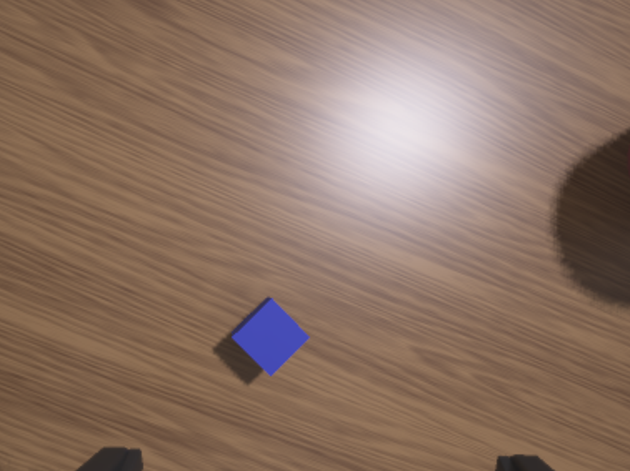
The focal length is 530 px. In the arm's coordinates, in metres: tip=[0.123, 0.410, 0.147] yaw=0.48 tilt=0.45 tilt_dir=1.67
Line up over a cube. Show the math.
Cube: pixel (269, 335)
Going straight down, the gripper lands at: (267, 367)
Gap right in the image ≈ 0.001 m
Gap up in the image ≈ 0.012 m
Image right, in the arm's axes = (cos(yaw), sin(yaw)) = (cos(0.48), sin(0.48)) = (0.887, 0.462)
Image up, in the arm's axes = (-sin(yaw), cos(yaw)) = (-0.462, 0.887)
Move = gap right × image right + gap up × image up = 0.001 × (0.887, 0.462) + 0.012 × (-0.462, 0.887) = (-0.005, 0.011) m
Goal = tip + move = (0.123, 0.410) + (-0.005, 0.011) = (0.118, 0.421) m
Distance to move = √((-0.005)² + 0.011²) = 0.012 m
Already lined up (within 0.02 m)? 0.012 < 0.02, so yes
